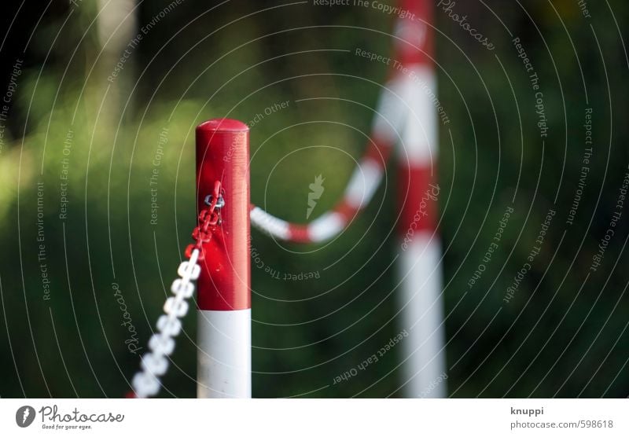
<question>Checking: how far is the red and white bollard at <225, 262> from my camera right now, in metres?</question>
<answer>Approximately 1.298m.</answer>
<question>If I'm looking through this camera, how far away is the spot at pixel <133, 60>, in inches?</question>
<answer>I'd estimate 72.5in.</answer>
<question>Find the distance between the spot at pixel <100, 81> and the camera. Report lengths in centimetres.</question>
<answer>181.8cm or so.</answer>
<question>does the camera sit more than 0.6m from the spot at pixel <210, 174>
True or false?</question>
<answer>true</answer>
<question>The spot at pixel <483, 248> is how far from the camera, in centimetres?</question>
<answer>Looks like 171.7cm.</answer>
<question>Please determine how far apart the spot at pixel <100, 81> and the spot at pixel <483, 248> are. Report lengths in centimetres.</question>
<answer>That's roughly 64.6cm.</answer>
